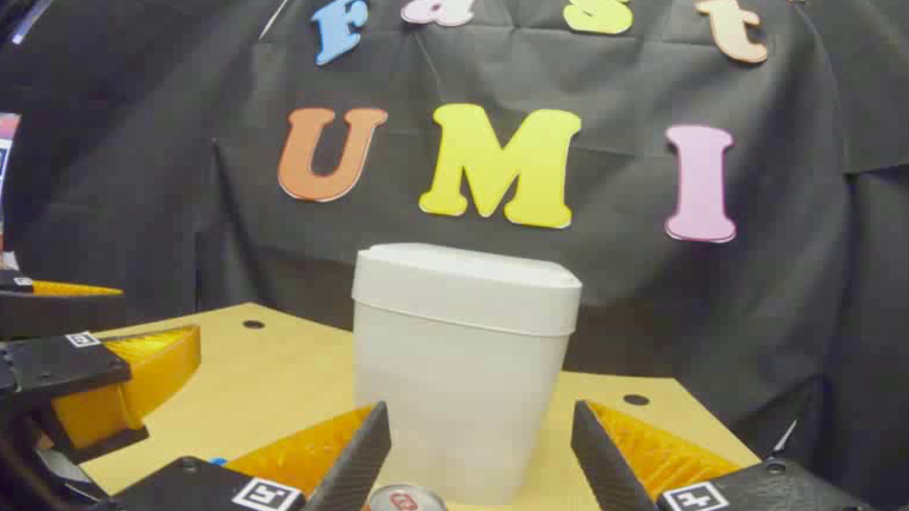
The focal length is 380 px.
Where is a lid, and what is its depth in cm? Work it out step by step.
Location: (439, 283)
Edges: (356, 272), (577, 303)
Apparent span = √((577 - 356)² + (303 - 272)²) = 223 px
Actual span ≈ 19.2 cm
Depth = focal length · actual span / apparent span = 380 · 19.2 / 223 = 32.7 cm
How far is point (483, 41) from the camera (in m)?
0.856
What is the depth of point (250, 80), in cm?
89.2
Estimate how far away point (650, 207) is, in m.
0.762
